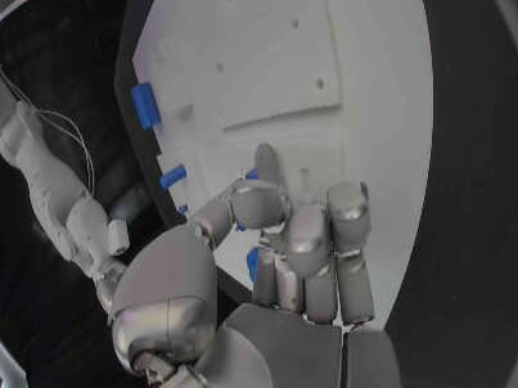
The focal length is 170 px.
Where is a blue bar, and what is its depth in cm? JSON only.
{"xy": [143, 95], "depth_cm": 22.4}
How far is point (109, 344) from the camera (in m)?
0.669
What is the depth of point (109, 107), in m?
0.813
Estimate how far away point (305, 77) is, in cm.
9.0
